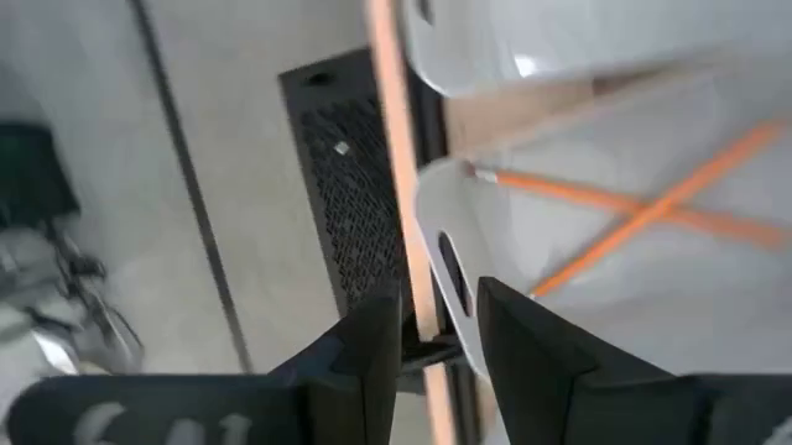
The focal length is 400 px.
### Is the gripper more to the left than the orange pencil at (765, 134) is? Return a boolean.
true

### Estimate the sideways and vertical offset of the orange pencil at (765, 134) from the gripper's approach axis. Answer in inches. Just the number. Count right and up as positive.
(7.3, 1.2)

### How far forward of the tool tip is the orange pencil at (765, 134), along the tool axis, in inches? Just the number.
4.8

